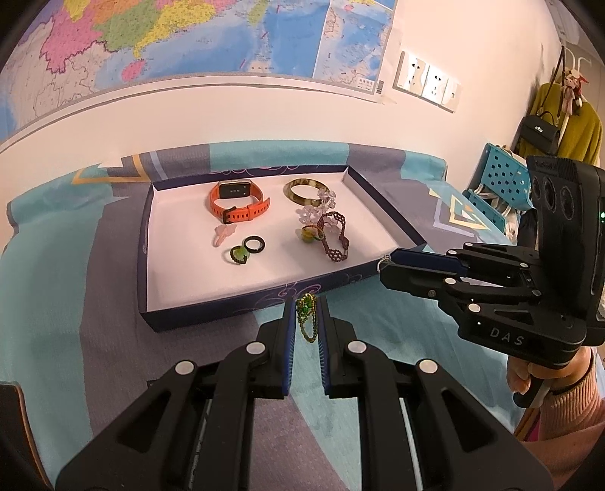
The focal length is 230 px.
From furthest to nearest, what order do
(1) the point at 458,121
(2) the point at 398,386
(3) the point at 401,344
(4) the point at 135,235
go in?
(1) the point at 458,121 > (4) the point at 135,235 > (3) the point at 401,344 > (2) the point at 398,386

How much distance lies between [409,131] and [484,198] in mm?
545

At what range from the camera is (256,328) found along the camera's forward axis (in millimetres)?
178

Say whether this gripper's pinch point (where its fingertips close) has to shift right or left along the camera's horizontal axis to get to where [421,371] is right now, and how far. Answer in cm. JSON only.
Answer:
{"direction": "right", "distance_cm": 4.0}

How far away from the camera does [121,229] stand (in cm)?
21.3

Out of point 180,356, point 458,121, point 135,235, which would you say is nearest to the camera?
point 180,356

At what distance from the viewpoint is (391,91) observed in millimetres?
373

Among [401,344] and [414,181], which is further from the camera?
[414,181]

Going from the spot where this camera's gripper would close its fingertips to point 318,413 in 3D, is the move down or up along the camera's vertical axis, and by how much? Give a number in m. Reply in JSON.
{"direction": "down", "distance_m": 0.087}

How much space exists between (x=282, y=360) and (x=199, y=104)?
344mm

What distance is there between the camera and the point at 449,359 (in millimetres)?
176

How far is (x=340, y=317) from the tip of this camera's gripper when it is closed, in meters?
0.082

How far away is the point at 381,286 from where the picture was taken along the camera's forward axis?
0.766 ft

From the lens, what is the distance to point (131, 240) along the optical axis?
0.207 m

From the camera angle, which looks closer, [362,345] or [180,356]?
[362,345]

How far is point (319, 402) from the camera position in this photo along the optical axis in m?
0.141

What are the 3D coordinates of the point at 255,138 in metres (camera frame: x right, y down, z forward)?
(-0.079, -0.171, 0.347)

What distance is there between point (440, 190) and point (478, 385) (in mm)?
431

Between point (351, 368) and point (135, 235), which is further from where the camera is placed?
point (135, 235)

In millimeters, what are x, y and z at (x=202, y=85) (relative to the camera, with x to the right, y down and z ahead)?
(-144, -225, 252)

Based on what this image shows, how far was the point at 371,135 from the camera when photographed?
1.420 ft

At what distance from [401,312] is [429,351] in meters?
0.051

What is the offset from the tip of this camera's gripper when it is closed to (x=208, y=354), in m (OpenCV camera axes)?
(-0.072, 0.049, 0.021)

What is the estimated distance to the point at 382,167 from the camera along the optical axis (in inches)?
18.79

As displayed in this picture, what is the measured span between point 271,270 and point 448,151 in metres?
0.657

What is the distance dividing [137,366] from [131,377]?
0.037 feet

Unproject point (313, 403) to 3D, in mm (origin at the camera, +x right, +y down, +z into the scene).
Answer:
(7, 116, 140)
